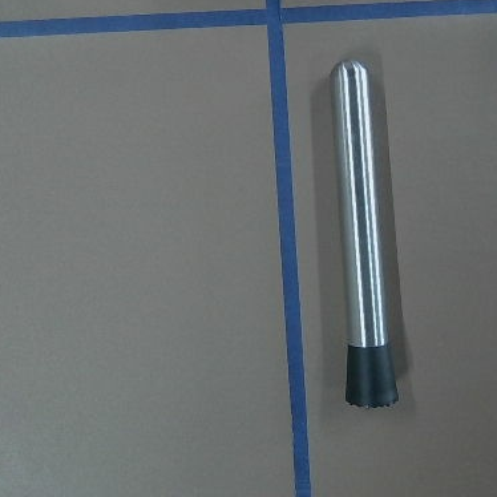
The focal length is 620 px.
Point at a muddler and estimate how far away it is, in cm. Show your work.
Pixel: (366, 245)
Edges: (356, 61), (372, 407)
Size in pixels = sqrt((372 - 356)**2 + (407 - 61)**2) = 346 px
Physical size ~ 20.8 cm
Distance from the camera = focal length * physical size / size in pixels = 620 * 20.8 / 346 = 37.3 cm
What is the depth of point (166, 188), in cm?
38.4
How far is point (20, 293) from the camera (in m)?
0.380
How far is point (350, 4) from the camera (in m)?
0.390
